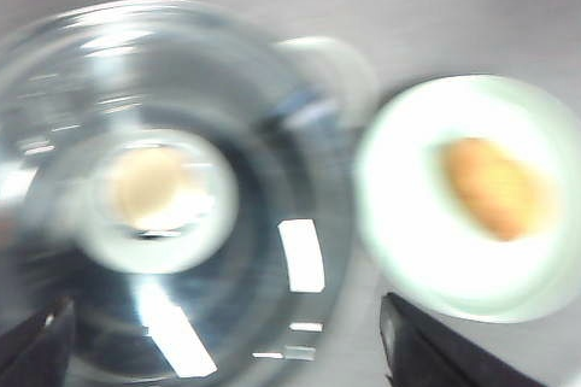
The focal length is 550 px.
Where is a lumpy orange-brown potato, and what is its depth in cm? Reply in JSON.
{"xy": [504, 194], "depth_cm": 41.8}
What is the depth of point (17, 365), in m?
0.095
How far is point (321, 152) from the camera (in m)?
0.333
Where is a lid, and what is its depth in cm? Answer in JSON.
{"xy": [127, 160], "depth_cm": 24.3}
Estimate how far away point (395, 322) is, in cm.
11.3
